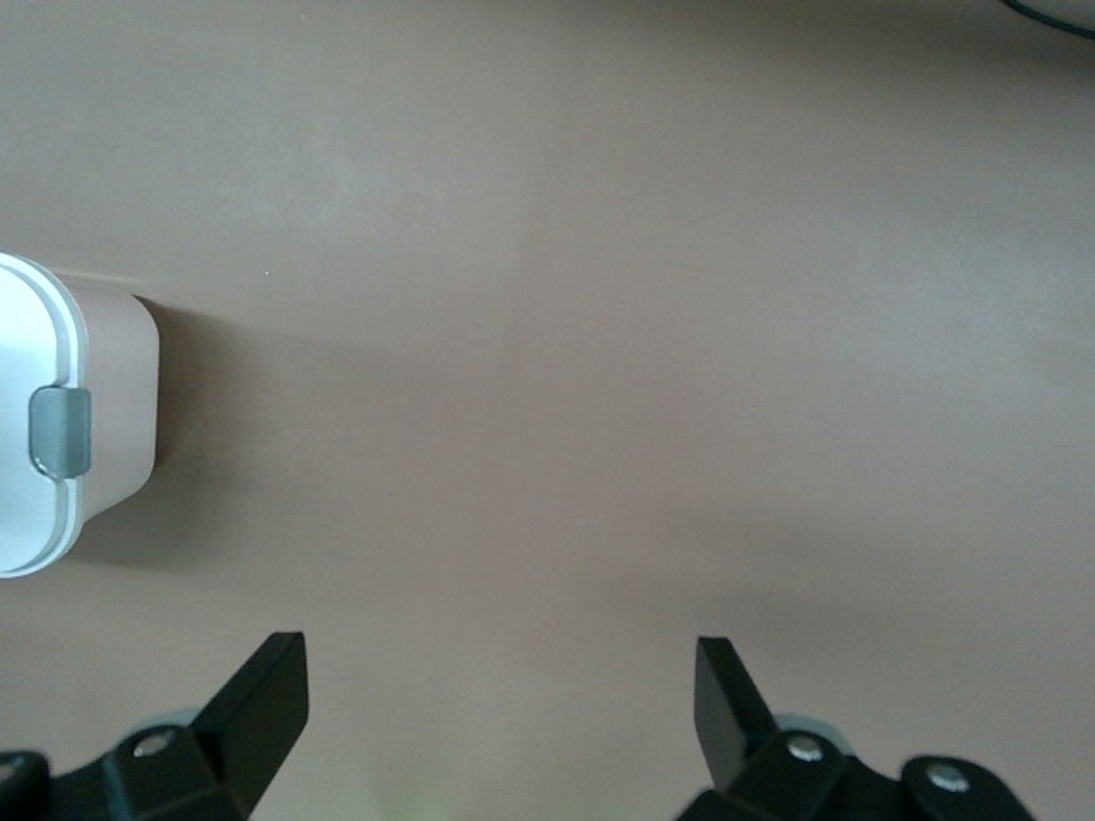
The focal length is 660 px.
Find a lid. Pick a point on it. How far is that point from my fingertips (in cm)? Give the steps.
Where the fingertips would meet: at (508, 654), depth ~ 16.4 cm
Lid: at (43, 334), depth ~ 45.3 cm
Ahead = object depth - fingertip depth = 45.3 - 16.4 = 28.9 cm
Right of the fingertips ~ -34.0 cm
Down from the fingertips ~ -11.4 cm
Distance = sqrt(ahead**2 + right**2 + down**2) = sqrt(28.9**2 + (-34.0)**2 + (-11.4)**2) = 46.1 cm
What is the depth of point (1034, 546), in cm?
62.2
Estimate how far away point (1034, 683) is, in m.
0.642
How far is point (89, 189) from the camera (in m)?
0.593
